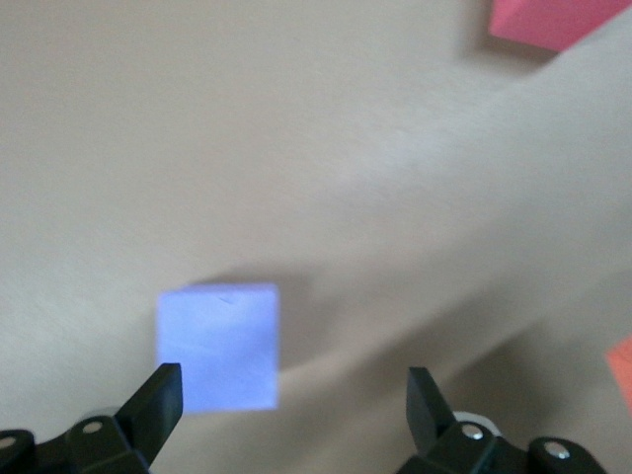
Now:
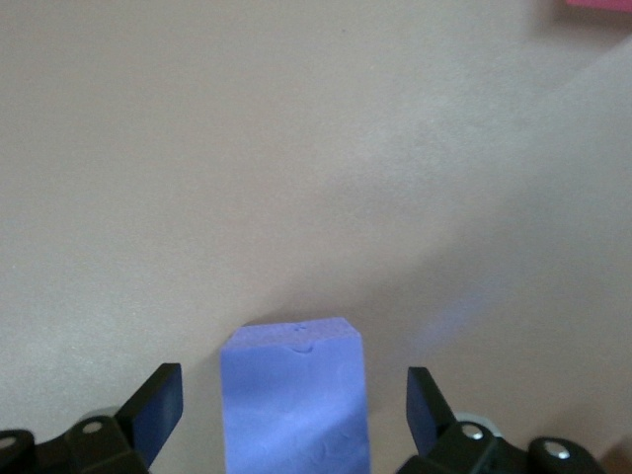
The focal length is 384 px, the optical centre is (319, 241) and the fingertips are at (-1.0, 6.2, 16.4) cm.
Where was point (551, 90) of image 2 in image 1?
[474, 107]
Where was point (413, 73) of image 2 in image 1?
[355, 81]
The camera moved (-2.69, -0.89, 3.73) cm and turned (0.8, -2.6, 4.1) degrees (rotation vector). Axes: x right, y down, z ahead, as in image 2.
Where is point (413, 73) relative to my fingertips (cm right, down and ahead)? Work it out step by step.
Same point in image 1: (355, 81)
Lens distortion: small
Without the rotation = (355, 81) rotated by (-0.8, 2.6, -4.1) degrees = (361, 84)
Shift in x = 361 − 413 = -52 px
Pixels from centre = 361 − 319 = 42 px
Depth = (focal length × move right − pixels from centre × move ahead) ÷ shift = (384 × (-2.69) − 42 × 3.73) ÷ (-52) = (-1032.96 − 156.66) ÷ (-52) = -1189.62 ÷ (-52) = 22.9 cm
Right of the camera = (x − centre x) × depth ÷ focal length = (413 − 319) × 22.9 ÷ 384 = 5.6 cm
Down from the camera = (y − centre y) × depth ÷ focal length = (73 − 241) × 22.9 ÷ 384 = -10.0 cm
Offset = (right, down, depth) − fingertips = (5.6, -10.0, 22.9) − (-1.0, 6.2, 16.4) = (6.6, -16.2, 6.5) cm
Would the fingertips close on that exact spot? no
